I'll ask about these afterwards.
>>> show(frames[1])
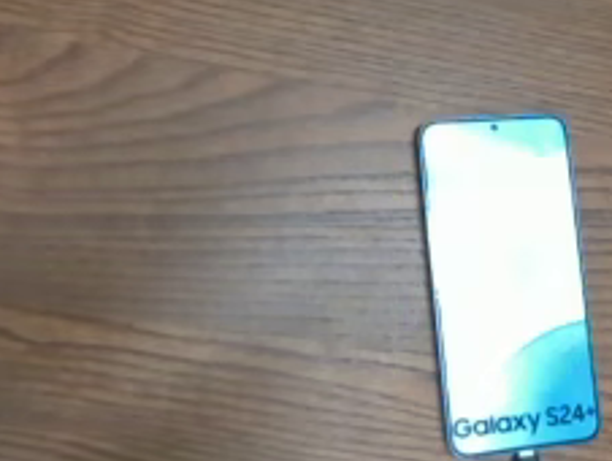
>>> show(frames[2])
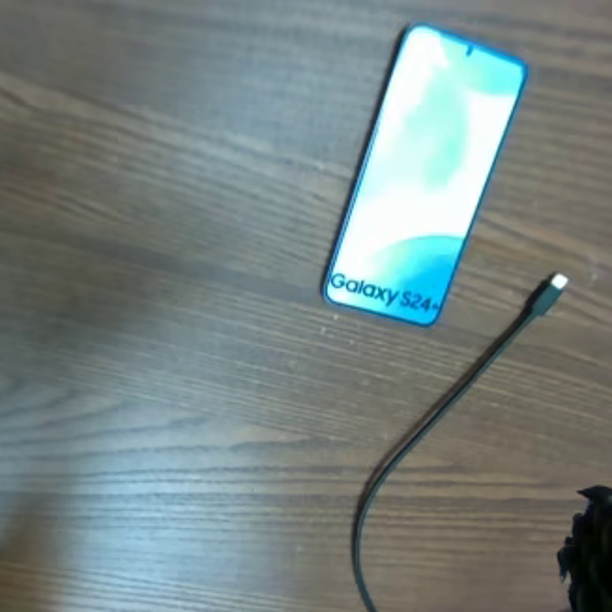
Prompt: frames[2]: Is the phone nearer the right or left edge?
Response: right

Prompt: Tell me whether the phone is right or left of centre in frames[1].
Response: right

